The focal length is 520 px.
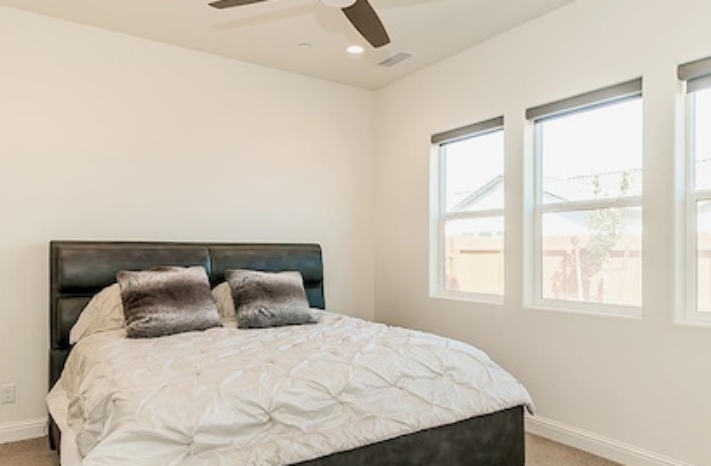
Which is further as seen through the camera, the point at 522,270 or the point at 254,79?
the point at 254,79

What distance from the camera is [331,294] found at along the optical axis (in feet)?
15.8

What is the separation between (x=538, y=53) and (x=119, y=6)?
276 centimetres

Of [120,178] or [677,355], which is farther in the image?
[120,178]

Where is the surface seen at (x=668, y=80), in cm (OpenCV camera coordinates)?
(171, -82, 276)

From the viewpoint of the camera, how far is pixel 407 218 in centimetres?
467

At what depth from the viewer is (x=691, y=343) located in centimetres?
261

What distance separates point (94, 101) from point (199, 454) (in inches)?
114

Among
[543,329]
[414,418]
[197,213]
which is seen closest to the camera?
[414,418]

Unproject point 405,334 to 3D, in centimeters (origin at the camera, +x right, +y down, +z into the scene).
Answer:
(29, 58, 289)

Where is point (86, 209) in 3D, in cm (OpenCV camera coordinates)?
(-187, -16, 373)

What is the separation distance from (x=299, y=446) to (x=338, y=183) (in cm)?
317

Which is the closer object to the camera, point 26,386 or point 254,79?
point 26,386

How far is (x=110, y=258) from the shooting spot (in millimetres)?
3570

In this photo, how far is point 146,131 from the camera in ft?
13.0

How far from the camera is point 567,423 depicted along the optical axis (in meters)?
3.20

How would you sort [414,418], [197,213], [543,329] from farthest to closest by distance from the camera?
[197,213] > [543,329] > [414,418]

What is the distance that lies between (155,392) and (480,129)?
3.00m

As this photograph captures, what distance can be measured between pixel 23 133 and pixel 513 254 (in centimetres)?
340

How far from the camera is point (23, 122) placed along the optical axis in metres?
3.57

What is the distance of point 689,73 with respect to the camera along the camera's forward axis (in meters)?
2.68

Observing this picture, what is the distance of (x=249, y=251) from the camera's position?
413 centimetres

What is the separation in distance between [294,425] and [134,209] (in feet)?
8.25
